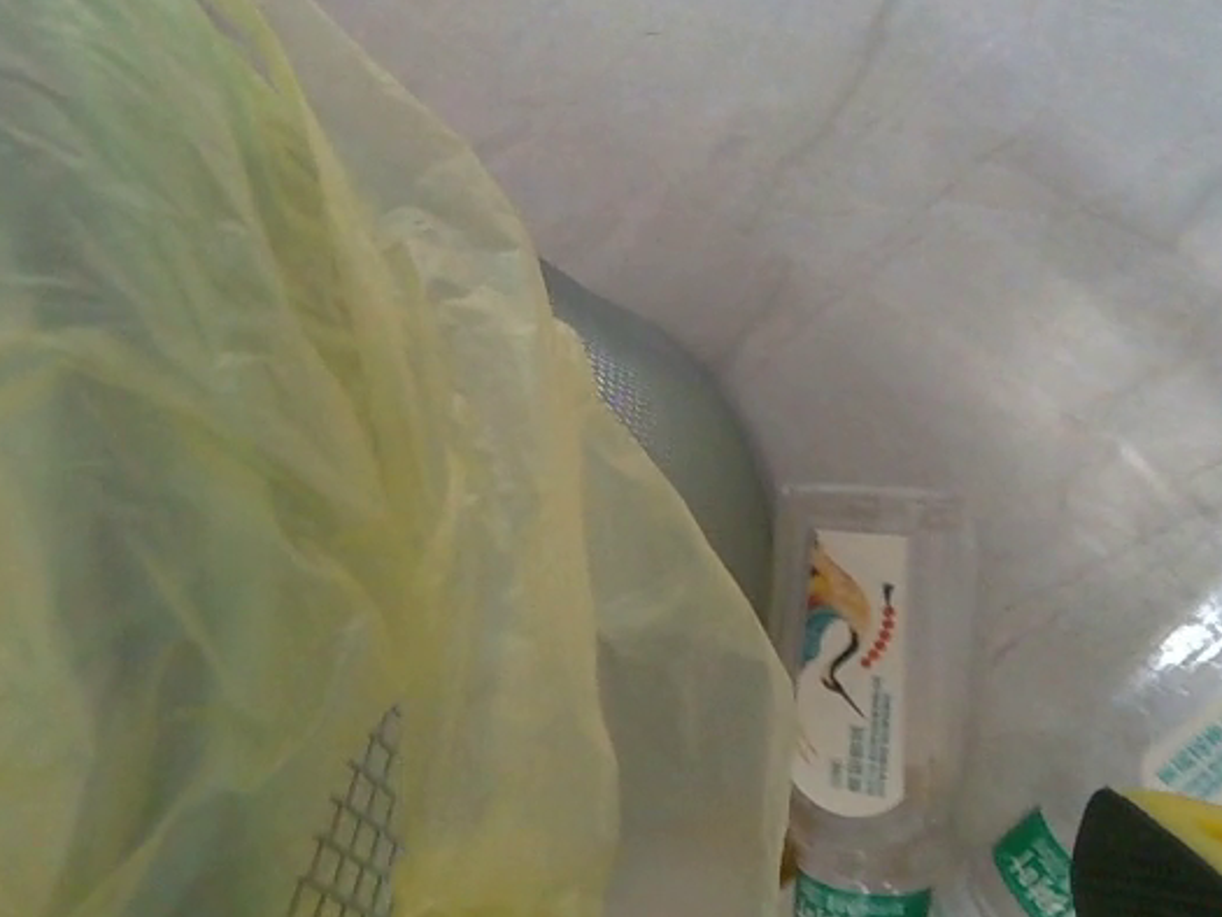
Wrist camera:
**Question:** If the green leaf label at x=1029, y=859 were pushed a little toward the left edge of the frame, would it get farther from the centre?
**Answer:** no

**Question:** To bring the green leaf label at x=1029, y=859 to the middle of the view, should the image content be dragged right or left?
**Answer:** left

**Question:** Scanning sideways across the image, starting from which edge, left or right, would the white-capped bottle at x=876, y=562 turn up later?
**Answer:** left

